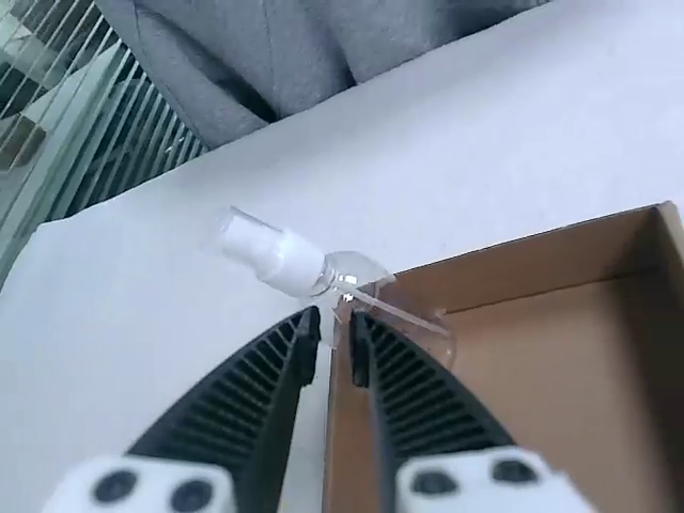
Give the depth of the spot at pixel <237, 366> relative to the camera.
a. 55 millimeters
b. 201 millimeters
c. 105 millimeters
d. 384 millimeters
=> c
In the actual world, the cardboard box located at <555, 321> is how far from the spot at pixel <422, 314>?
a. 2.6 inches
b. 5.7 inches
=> a
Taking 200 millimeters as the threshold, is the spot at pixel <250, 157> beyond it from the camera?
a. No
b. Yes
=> b
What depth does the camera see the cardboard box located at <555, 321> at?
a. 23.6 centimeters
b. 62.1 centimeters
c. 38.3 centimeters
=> a
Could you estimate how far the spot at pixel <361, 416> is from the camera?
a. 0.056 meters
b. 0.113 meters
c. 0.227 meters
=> c
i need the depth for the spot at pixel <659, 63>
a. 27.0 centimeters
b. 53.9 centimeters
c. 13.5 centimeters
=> a
